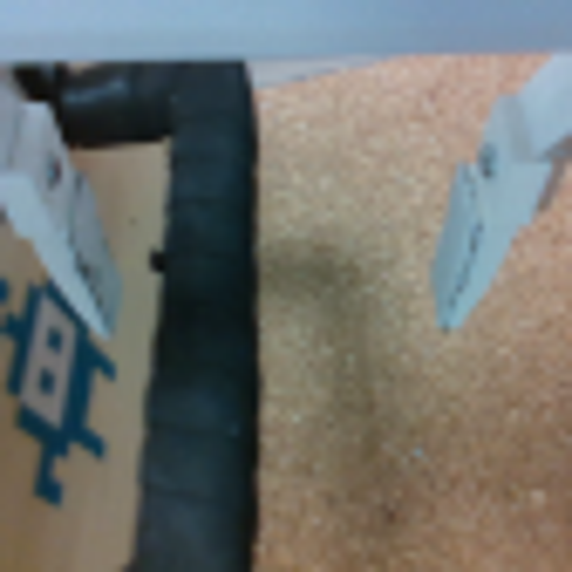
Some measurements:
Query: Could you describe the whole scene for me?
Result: Two pale gripper fingers reach in from the left and right over a speckled, cork-like tan surface. A thick black border runs down the view, and to its left is a smooth light-coloured surface with a blue, robot-like figure on it. The picture is rather blurry.
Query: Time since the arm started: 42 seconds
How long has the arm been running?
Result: The arm has been running for 42 seconds.
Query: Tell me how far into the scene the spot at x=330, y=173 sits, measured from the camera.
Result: About 41.4 cm
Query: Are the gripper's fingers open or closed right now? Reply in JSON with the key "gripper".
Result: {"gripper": "open"}
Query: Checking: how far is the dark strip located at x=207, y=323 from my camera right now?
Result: About 19.3 cm
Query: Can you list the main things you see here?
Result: Two gripper fingers, black padded edging, speckled tan surface, blue robot-like design
